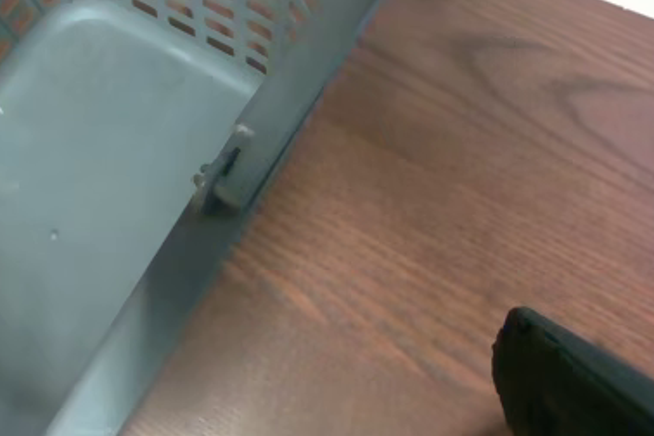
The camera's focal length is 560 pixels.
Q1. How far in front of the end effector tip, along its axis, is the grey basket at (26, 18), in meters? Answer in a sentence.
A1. That'd be 0.374 m.

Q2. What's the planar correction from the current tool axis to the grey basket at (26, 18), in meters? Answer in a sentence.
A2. Go 0.175 m left and 0.038 m down.

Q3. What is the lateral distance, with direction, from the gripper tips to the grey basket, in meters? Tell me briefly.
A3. Something like 0.175 m left.

